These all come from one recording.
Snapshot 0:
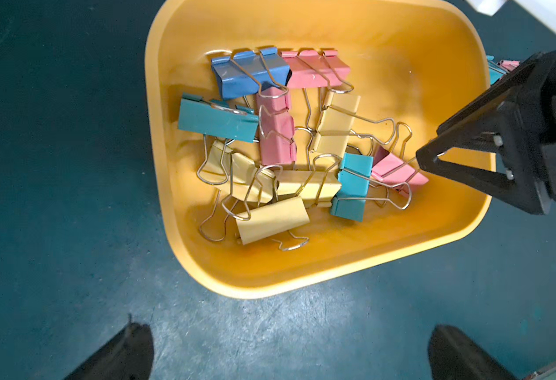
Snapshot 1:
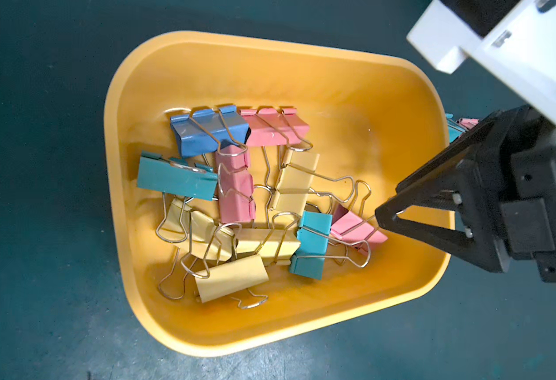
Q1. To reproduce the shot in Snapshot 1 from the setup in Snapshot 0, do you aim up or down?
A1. up

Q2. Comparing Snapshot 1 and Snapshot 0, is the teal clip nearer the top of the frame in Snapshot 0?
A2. yes

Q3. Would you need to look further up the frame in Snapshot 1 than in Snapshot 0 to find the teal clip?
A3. no

